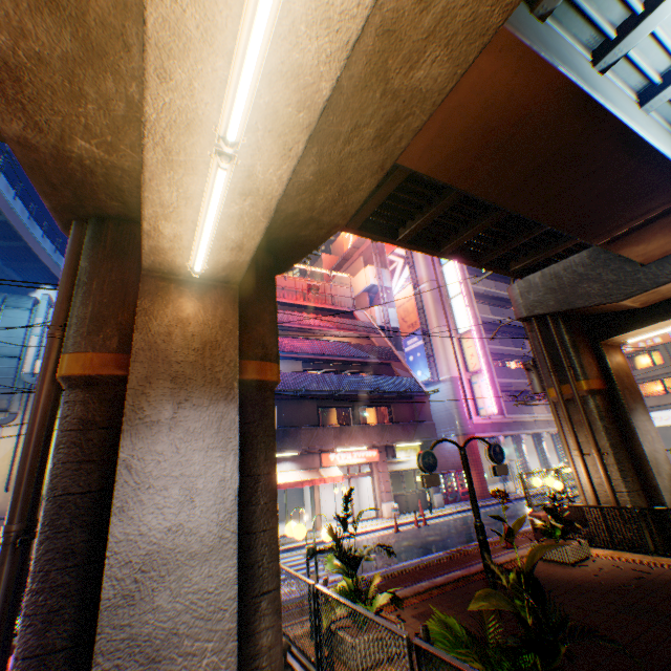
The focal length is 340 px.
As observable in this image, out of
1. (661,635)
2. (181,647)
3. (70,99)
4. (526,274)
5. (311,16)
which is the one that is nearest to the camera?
(311,16)

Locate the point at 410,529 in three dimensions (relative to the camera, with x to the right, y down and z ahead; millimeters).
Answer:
(3858, 10009, 17266)

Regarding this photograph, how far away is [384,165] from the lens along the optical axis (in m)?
4.62

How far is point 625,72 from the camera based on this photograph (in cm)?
622

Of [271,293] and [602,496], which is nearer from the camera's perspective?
[271,293]

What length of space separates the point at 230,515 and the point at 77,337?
3.39 m

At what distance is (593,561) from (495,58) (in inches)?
460

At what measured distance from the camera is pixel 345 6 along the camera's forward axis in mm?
2492

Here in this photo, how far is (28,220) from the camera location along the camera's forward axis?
3011 centimetres

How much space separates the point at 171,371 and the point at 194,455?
1.26m

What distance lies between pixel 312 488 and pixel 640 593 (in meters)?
15.0

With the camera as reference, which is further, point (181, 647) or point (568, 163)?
point (568, 163)

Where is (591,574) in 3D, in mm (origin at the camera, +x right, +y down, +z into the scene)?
(6202, 5771, 8117)

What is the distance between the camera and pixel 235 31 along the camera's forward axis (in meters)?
2.57

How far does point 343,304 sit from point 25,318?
22856mm

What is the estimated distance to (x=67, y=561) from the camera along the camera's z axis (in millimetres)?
4008

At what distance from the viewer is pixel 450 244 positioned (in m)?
10.6

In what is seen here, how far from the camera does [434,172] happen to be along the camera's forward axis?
5902 millimetres

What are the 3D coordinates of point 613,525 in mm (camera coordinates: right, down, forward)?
(8193, 5601, 9875)

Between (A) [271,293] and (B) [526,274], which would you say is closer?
(A) [271,293]

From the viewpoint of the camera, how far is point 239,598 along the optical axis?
15.3 feet

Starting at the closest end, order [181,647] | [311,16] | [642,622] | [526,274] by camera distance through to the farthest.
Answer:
[311,16]
[181,647]
[642,622]
[526,274]

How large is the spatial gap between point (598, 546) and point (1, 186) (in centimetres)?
4171
